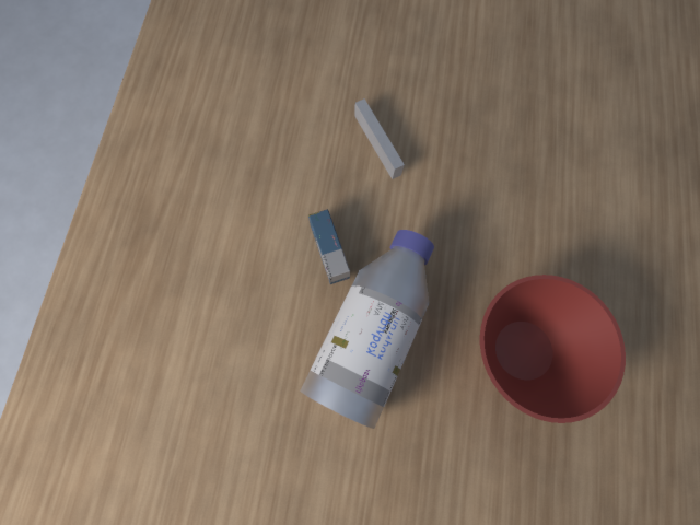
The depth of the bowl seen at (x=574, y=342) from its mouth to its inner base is 46 millimetres.
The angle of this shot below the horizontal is 75°.
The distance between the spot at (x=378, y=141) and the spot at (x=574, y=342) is 215 millimetres.
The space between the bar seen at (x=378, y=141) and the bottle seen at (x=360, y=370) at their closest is 57 millimetres.
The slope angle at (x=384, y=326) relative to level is 10°.
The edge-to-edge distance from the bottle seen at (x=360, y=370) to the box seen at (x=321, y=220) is 6 millimetres.
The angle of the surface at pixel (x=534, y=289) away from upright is 26°.
